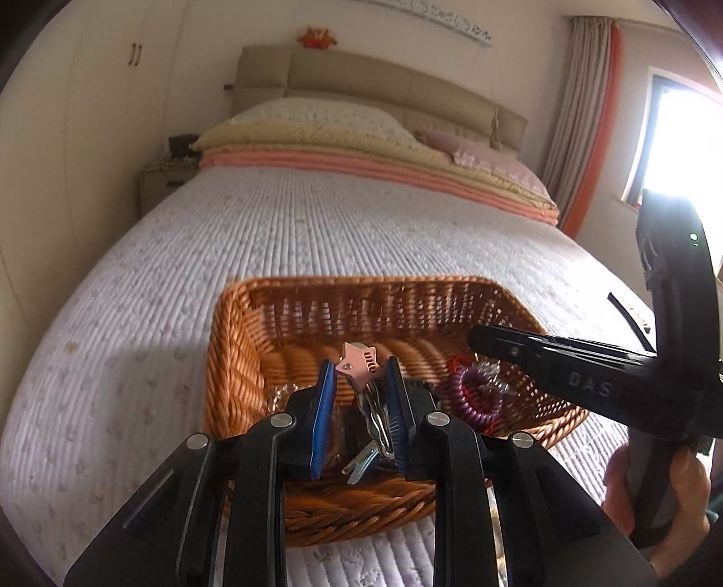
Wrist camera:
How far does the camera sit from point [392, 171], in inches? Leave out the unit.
37.6
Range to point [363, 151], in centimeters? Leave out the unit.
90.9
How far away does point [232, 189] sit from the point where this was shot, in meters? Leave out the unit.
0.579
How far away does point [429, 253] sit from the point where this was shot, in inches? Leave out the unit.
18.7
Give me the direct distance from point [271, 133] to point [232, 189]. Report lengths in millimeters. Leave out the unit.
373
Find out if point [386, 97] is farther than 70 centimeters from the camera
yes
